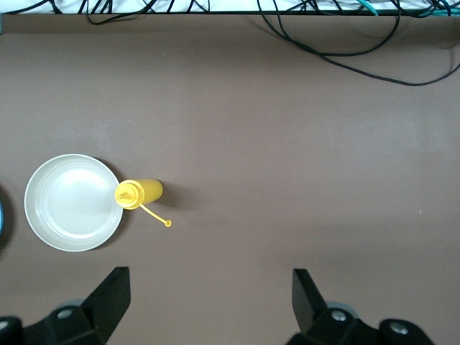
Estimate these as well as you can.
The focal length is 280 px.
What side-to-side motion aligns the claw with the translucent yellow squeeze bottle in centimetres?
14.1 centimetres left.
